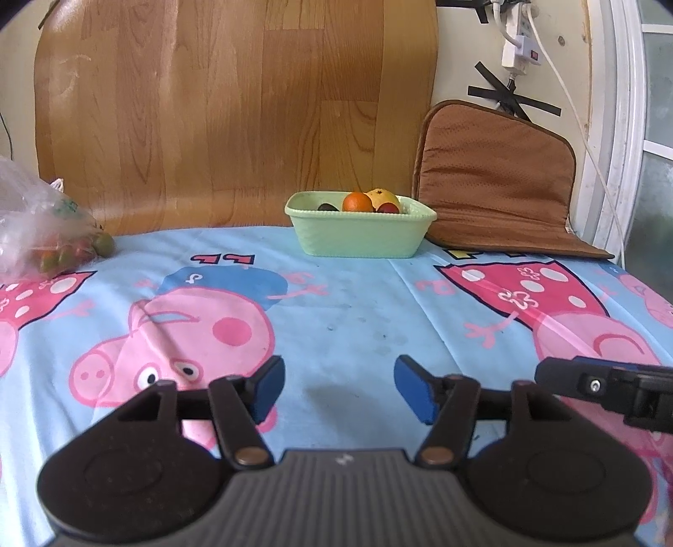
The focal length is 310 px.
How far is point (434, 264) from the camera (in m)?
0.337
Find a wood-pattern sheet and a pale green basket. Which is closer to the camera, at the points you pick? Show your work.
Wood-pattern sheet: pixel (234, 113), depth ≈ 40.1 cm
Pale green basket: pixel (362, 237), depth ≈ 32.9 cm
Depths: 32.9 < 40.1
Closer: pale green basket
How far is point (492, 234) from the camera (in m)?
0.427
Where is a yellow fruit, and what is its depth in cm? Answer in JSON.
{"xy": [385, 195], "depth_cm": 41.0}
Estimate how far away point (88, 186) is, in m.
0.414
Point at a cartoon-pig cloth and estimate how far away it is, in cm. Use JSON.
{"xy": [358, 307], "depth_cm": 25.2}
